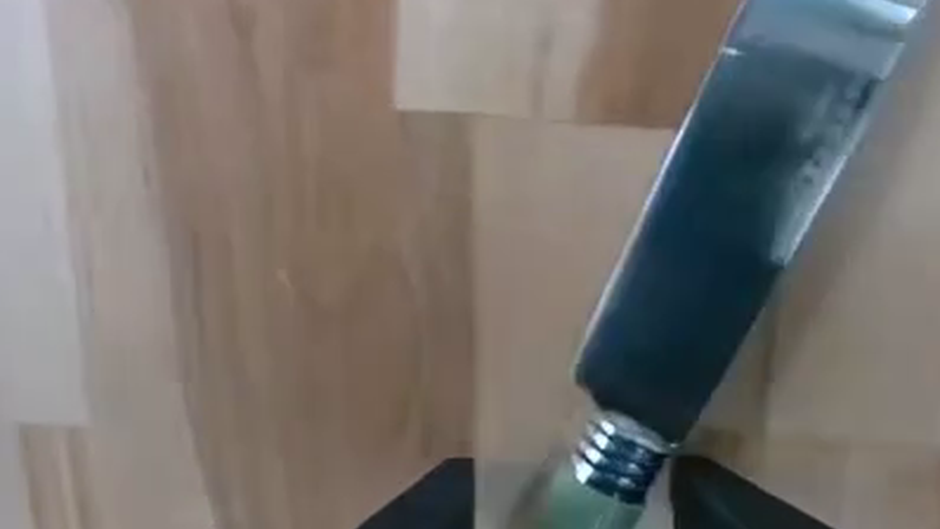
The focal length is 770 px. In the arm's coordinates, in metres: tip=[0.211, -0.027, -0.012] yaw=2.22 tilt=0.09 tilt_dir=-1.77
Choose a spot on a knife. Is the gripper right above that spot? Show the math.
Knife: pixel (712, 260)
Where the gripper would land: (586, 495)
Offset right in the image ≈ 0.015 m
Offset up in the image ≈ 0.035 m
Image right, in the arm's axes = (cos(yaw), sin(yaw)) = (cos(2.22), sin(2.22)) = (-0.605, 0.797)
Image up, in the arm's axes = (-sin(yaw), cos(yaw)) = (-0.797, -0.605)
Move = offset right · image right + offset up · image up = 0.015 · (-0.605, 0.797) + 0.035 · (-0.797, -0.605) = (-0.037, -0.009) m
New position = tip + move = (0.211, -0.027) + (-0.037, -0.009) = (0.174, -0.036) m
Distance to move = √((-0.037)² + (-0.009)²) = 0.038 m
Lined up (within 0.02 m)? 0.038 ≥ 0.02, so no
